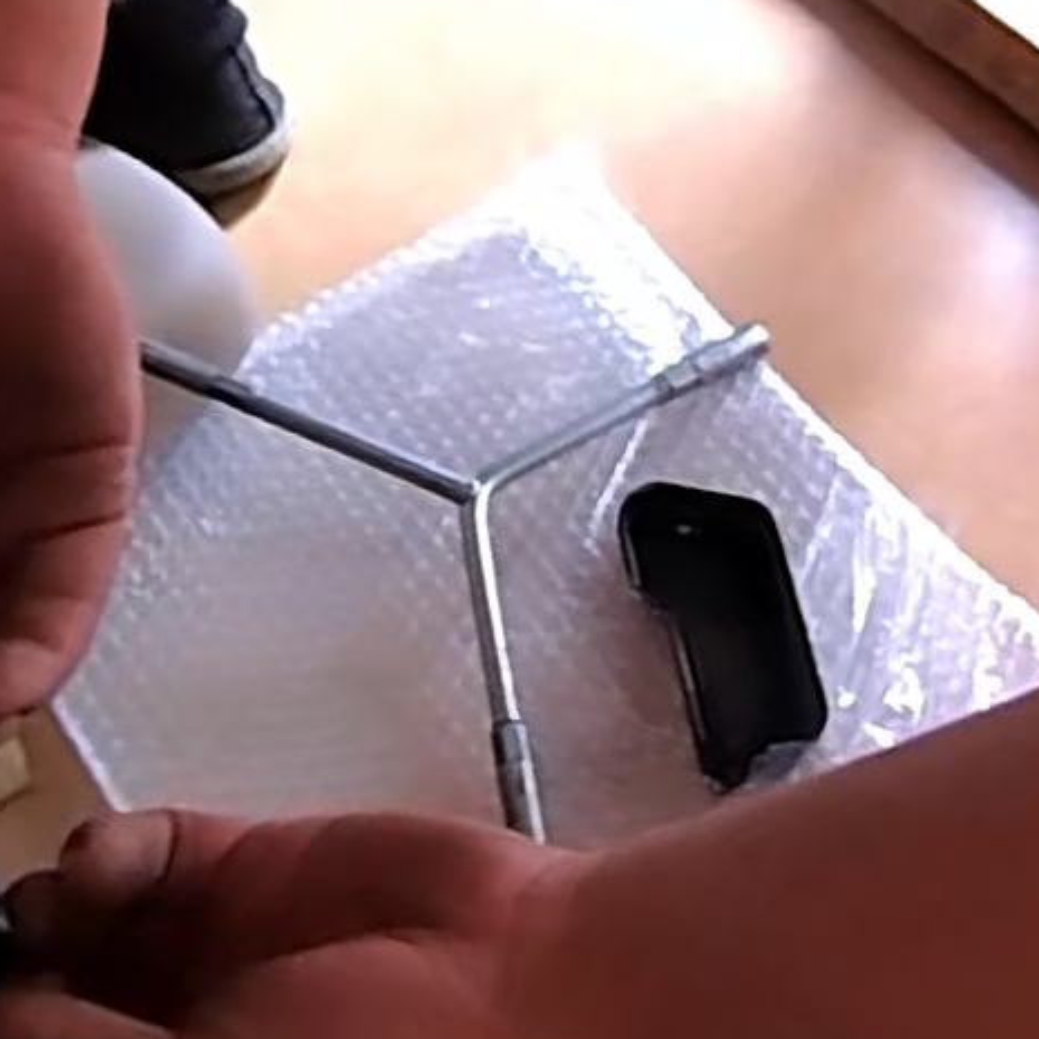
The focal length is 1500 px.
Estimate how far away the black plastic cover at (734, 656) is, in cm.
53.8
